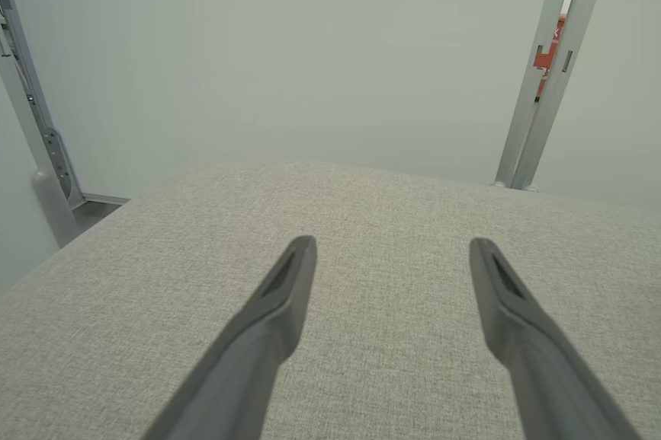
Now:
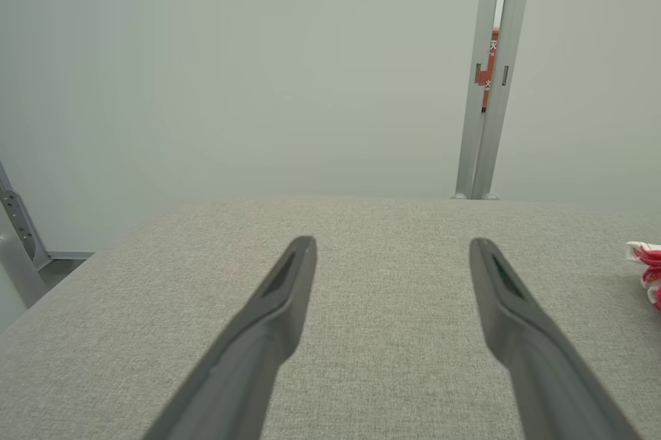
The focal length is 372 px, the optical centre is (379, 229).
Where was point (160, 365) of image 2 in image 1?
[191, 324]
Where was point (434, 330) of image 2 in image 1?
[481, 326]
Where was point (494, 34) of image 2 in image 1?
[560, 21]
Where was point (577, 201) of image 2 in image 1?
[624, 204]
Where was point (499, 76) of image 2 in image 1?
[560, 62]
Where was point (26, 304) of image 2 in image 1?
[58, 242]
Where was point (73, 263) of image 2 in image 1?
[108, 206]
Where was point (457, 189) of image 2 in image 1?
[497, 177]
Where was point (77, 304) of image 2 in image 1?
[110, 251]
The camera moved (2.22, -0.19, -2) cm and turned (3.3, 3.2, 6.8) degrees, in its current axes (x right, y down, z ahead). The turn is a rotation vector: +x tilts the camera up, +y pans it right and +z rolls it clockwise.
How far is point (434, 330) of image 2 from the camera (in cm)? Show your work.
Match in image 1: (481, 326)
Lens distortion: small
Without the rotation = (481, 326) rotated by (-3.3, -3.2, -6.8) degrees = (472, 336)
Disparity in x = 472 - 434 = 38 px
Pixels from centre = 472 - 379 = 93 px
Depth = (focal length · move right - pixels from centre · move ahead) / disparity = (372 · 2.22 - 93 · (-2)) / 38 = (825.84 - (-186)) / 38 = 1011.84 / 38 = 26.6 cm
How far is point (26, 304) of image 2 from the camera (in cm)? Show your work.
Match in image 1: (58, 242)
Lens distortion: too large to triangulate
Estimated depth ≈ 64.6 cm
